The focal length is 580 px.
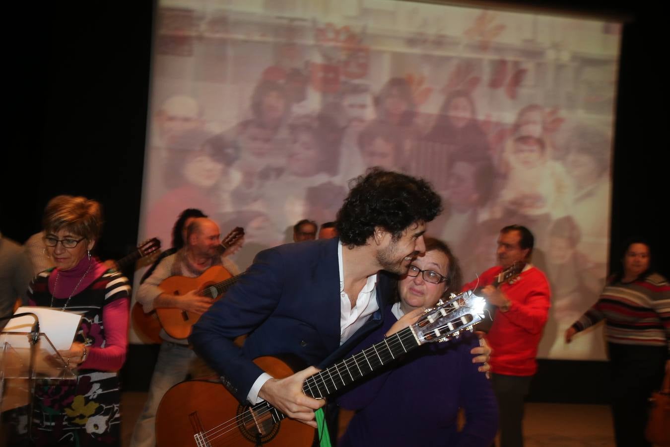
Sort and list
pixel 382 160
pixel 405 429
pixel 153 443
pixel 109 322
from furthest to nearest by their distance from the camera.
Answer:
pixel 382 160, pixel 153 443, pixel 109 322, pixel 405 429

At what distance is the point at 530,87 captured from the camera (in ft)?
20.9

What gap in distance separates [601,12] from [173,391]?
6285mm

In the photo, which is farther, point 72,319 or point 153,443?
point 153,443

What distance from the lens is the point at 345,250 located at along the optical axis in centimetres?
229

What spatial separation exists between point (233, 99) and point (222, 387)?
408cm

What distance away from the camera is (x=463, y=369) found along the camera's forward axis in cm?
220

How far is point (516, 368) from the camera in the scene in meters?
3.89

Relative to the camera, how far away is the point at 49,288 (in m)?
2.57

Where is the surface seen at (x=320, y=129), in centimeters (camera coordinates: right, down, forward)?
(-15, -98, 606)

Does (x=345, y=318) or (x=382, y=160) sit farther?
(x=382, y=160)

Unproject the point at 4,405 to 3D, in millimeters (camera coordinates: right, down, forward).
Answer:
(-1108, 608, 1951)

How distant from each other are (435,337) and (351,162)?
4330mm

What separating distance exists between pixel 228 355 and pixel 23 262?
6.41 feet

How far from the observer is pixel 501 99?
6332mm

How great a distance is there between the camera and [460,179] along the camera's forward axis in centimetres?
623

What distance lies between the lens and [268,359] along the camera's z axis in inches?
88.8

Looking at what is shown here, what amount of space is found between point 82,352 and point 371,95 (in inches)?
176

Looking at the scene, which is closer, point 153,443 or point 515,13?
point 153,443

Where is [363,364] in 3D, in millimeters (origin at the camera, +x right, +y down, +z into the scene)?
(99, 492, 2031)

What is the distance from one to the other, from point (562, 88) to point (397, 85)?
187cm

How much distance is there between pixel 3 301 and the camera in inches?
132

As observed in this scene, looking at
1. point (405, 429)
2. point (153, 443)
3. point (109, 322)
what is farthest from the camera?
point (153, 443)
